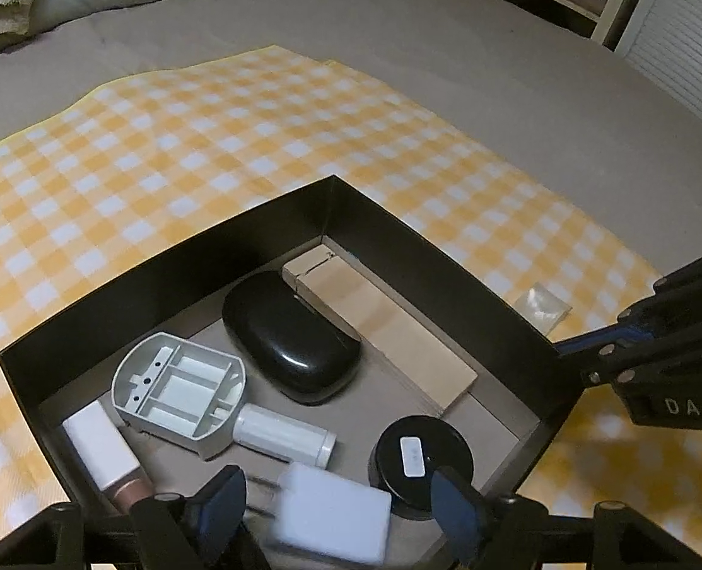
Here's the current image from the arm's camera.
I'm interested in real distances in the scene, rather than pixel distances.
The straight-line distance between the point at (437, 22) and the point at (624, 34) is 68 cm.
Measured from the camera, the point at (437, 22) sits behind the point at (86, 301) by 66 cm.
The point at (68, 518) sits 8 cm from the camera.
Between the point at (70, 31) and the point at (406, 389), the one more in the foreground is the point at (406, 389).
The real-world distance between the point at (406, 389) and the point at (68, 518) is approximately 20 cm.
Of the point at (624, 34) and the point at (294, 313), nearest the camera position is the point at (294, 313).
